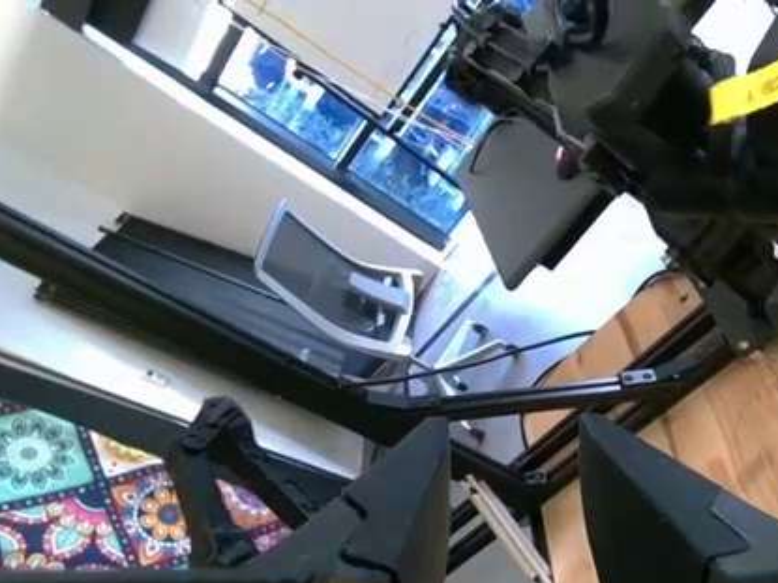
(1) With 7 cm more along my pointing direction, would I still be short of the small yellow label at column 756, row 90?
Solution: yes
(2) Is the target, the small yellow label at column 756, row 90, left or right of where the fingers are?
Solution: Right, judging by the image.
